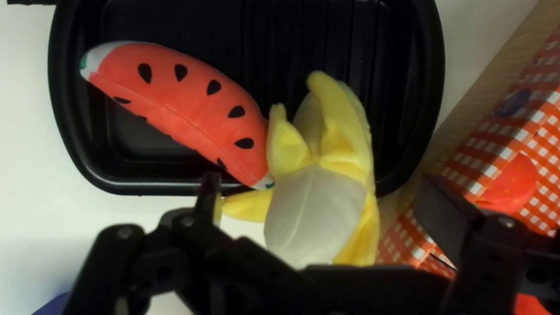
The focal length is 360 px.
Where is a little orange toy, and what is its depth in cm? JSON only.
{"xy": [165, 85], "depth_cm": 21.5}
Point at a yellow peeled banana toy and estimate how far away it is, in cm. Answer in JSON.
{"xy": [316, 211], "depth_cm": 18.4}
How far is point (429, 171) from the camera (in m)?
0.23
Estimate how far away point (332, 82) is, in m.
0.20
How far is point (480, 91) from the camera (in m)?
0.24
